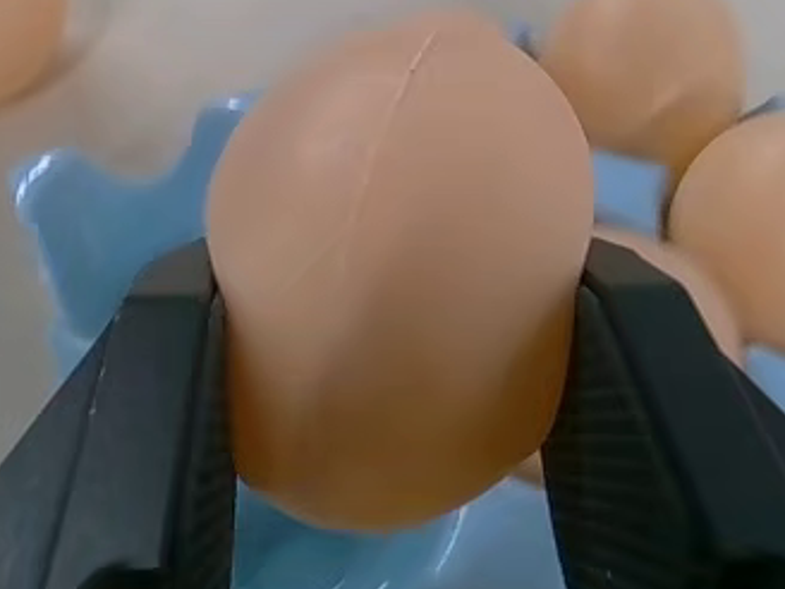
Question: Would the egg near x=400, y=202 make it through a 3 inches-wide passage? Format: JSON
Answer: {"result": true}

Question: What does the egg near x=400, y=202 measure lengthwise, in inches? Format: JSON
Answer: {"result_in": 1.7}

Question: From this vantage point, how far off is the egg near x=400, y=202, in inches? Format: JSON
Answer: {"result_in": 3.0}

